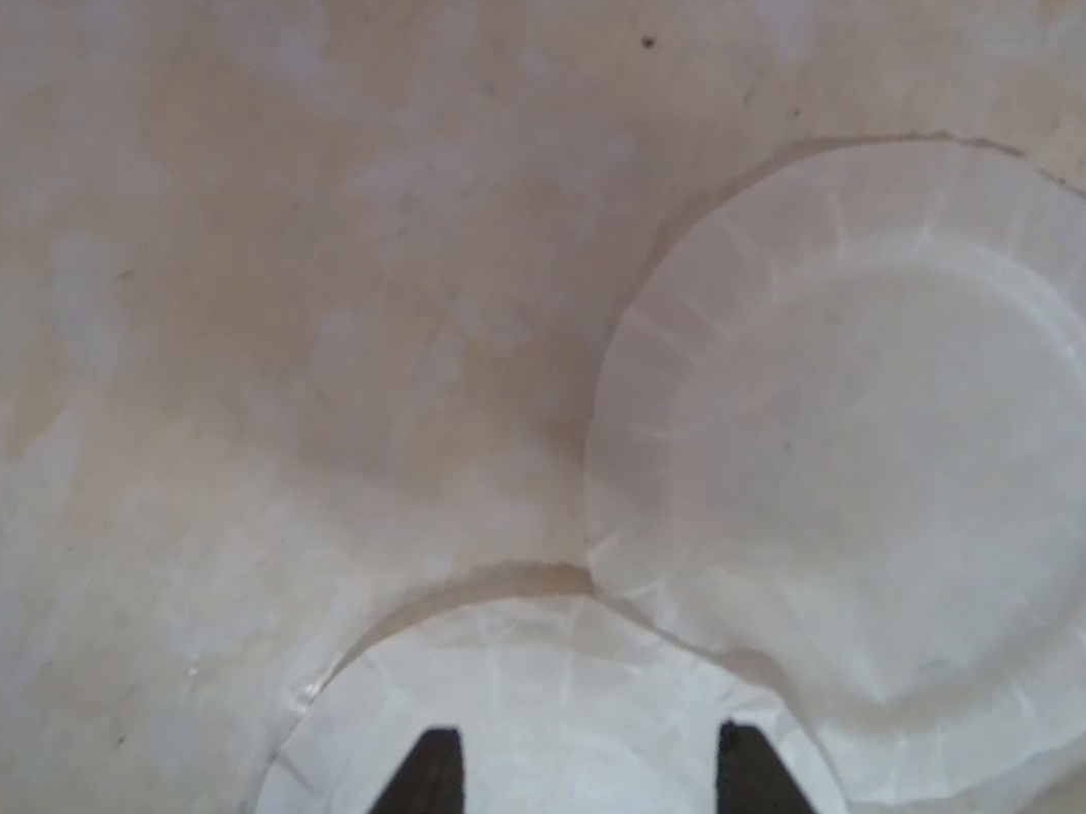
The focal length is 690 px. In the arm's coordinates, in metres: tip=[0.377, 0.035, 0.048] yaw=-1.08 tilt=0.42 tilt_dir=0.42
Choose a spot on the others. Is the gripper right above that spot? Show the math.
Others: at (898, 458)
Going straight down, the gripper lands at: (579, 644)
Offset right in the picture ≈ 0.061 m
Offset up in the picture ≈ 0.033 m
Picture right, in the arm's axes = (cos(yaw), sin(yaw)) = (cos(-1.08), sin(-1.08)) = (0.471, -0.882)
Picture up, in the arm's axes = (-sin(yaw), cos(yaw)) = (0.882, 0.471)
Move = offset right × picture right + offset up × picture up = 0.061 × (0.471, -0.882) + 0.033 × (0.882, 0.471) = (0.058, -0.038) m
Goal = tip + move = (0.377, 0.035) + (0.058, -0.038) = (0.435, -0.003) m
Length of the move = √(0.058² + (-0.038)²) = 0.069 m
Lined up (within 0.02 m)? 0.069 ≥ 0.02, so no
